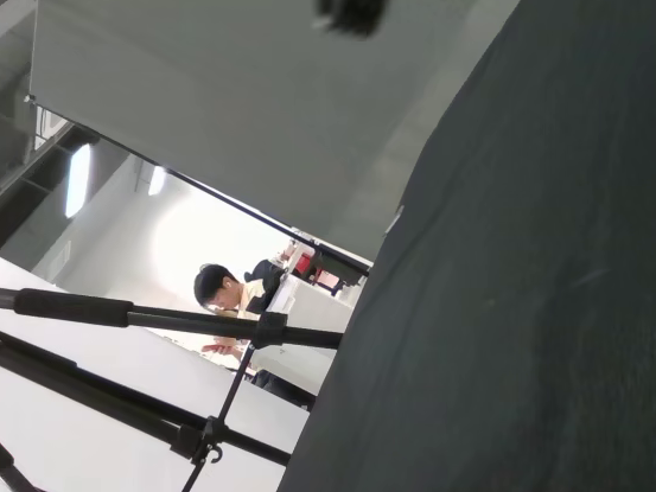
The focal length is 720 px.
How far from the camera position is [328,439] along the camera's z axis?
55.1 cm

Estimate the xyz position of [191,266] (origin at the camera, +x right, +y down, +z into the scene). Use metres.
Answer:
(-1.232, 0.182, 6.603)

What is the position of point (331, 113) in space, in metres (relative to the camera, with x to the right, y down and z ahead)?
(0.009, -0.349, 1.889)

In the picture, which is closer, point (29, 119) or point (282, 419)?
point (282, 419)

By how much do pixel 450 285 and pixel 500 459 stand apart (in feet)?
0.638

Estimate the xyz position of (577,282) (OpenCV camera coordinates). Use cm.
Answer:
(8.8, 1.3, 25.5)

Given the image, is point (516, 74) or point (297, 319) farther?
point (297, 319)

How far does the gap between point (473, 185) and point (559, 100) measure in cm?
11.4

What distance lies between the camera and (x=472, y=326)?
0.346 metres

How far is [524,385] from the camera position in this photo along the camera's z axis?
0.253m

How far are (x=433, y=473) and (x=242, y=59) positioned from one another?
1.647m

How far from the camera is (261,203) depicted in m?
2.213

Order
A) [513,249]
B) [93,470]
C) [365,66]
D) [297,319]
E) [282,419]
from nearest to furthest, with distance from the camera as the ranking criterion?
[513,249] → [365,66] → [93,470] → [282,419] → [297,319]

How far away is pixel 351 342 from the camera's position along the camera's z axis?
0.685m

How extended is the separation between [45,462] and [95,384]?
121.4 cm

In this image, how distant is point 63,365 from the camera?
2.856ft

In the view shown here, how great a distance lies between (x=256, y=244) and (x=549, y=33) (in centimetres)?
632.3

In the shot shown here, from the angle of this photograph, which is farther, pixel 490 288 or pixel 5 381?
pixel 5 381

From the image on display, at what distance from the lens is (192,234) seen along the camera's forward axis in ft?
22.022

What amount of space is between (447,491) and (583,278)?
94 millimetres

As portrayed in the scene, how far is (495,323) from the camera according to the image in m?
0.318

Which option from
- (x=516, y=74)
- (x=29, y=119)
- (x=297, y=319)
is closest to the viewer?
(x=516, y=74)

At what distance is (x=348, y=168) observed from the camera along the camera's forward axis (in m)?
2.025
